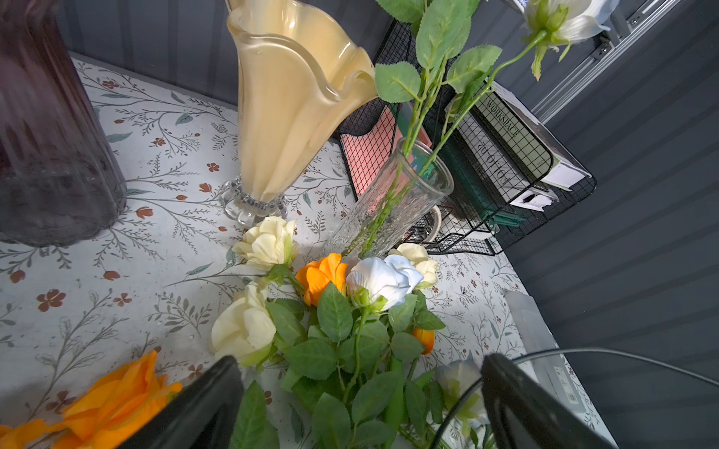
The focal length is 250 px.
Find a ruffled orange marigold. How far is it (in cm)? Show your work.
Position in the image: (323, 272)
Edges: (304, 288), (347, 267)
Apparent size = sqrt((347 - 304)**2 + (288 - 267)**2) = 48 px
Physical size ~ 5.5 cm
Depth = focal length * physical size / apparent size = 250 * 5.5 / 48 = 28.6 cm
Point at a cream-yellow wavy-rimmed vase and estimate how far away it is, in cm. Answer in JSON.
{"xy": [305, 72], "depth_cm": 18.8}
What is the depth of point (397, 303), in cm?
31.6
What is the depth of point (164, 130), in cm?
35.7
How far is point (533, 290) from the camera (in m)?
0.66
